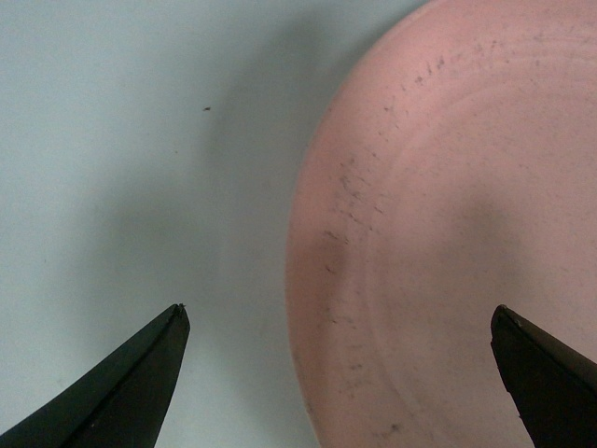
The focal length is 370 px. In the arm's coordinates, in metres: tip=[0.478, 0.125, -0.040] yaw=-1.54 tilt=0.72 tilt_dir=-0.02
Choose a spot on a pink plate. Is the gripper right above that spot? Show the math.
Pink plate: at (444, 207)
Where the gripper would land: (315, 306)
Offset right in the picture ≈ 0.054 m
Offset up in the picture ≈ 0.042 m
Picture right, in the arm's axes = (cos(yaw), sin(yaw)) = (cos(-1.54), sin(-1.54)) = (0.031, -1.000)
Picture up, in the arm's axes = (-sin(yaw), cos(yaw)) = (1.000, 0.031)
Move = offset right × picture right + offset up × picture up = 0.054 × (0.031, -1.000) + 0.042 × (1.000, 0.031) = (0.044, -0.053) m
Target = tip + move = (0.478, 0.125) + (0.044, -0.053) = (0.522, 0.072) m
Distance to move = √(0.044² + (-0.053)²) = 0.069 m
Lined up (within 0.02 m)? 0.069 ≥ 0.02, so no
